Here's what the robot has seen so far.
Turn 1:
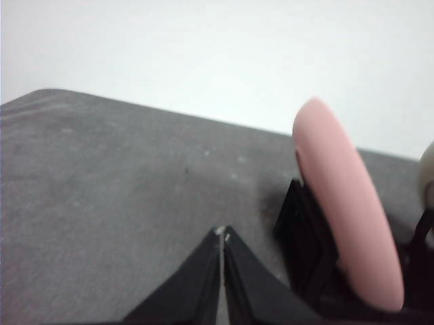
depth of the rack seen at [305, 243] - 0.29 metres.
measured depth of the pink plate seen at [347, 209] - 0.22 metres.
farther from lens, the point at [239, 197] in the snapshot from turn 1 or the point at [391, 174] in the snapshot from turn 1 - The point at [391, 174] in the snapshot from turn 1.
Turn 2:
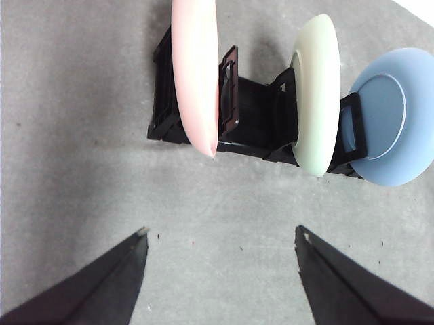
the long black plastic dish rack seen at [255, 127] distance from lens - 0.45 metres.
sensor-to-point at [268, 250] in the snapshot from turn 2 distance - 0.41 metres.
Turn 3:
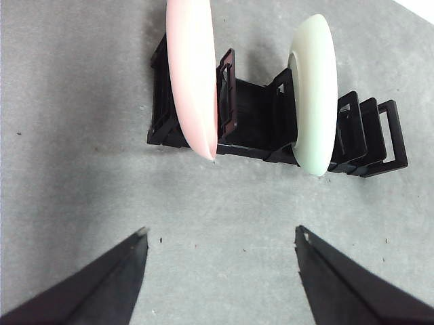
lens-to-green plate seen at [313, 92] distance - 0.32 metres.
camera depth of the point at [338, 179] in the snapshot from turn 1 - 0.22 metres.
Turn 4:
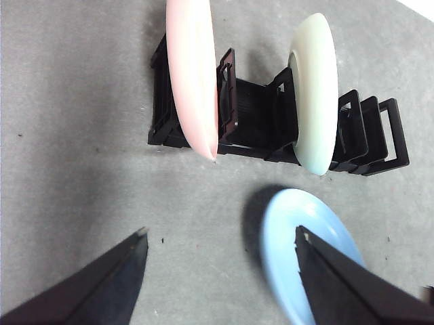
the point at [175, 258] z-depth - 0.35 metres.
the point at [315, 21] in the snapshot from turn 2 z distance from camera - 0.34 metres.
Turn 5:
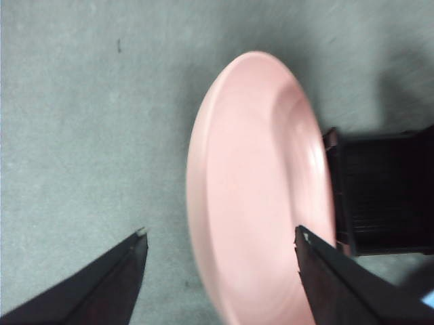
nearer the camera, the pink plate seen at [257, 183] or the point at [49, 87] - The pink plate seen at [257, 183].
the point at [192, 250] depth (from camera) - 0.31 metres.
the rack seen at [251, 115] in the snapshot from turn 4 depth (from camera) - 0.45 metres.
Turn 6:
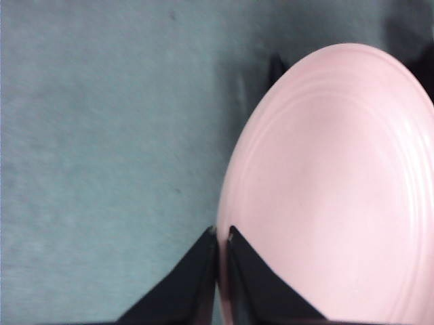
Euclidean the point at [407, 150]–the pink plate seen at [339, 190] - 0.07 metres.
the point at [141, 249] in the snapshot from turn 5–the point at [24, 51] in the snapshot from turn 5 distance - 0.35 metres.
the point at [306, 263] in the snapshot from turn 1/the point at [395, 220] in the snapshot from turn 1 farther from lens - The point at [395, 220] in the snapshot from turn 1.
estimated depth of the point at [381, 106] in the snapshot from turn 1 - 0.72 metres.
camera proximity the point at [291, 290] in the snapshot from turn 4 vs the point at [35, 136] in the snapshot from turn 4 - The point at [35, 136] in the snapshot from turn 4.
